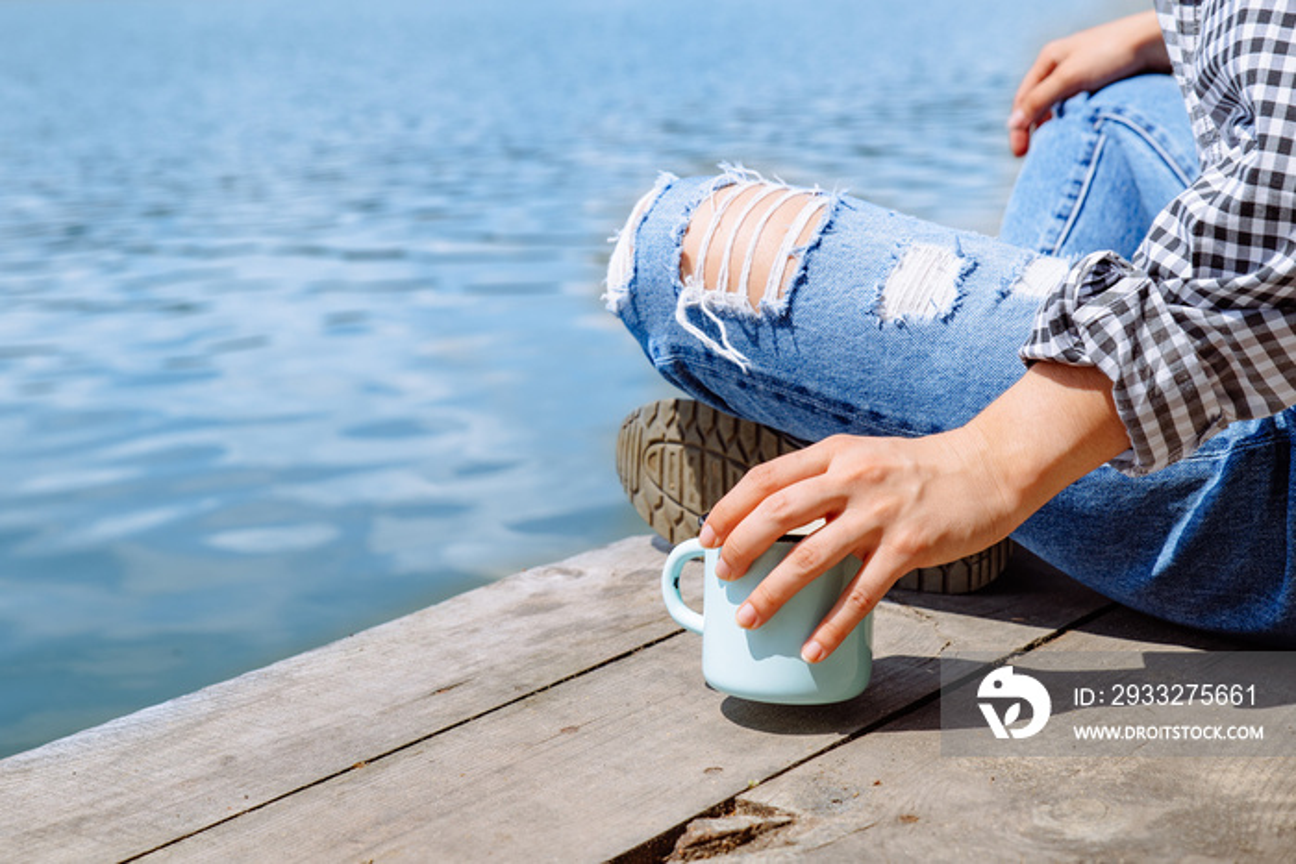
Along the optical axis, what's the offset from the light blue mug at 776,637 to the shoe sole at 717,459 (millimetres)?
260 mm
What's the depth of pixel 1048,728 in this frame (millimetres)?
1083 mm
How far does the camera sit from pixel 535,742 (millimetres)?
1092 mm
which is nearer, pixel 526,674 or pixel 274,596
pixel 526,674
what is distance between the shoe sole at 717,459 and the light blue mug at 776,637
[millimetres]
274 mm
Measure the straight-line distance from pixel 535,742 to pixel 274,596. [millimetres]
609 mm
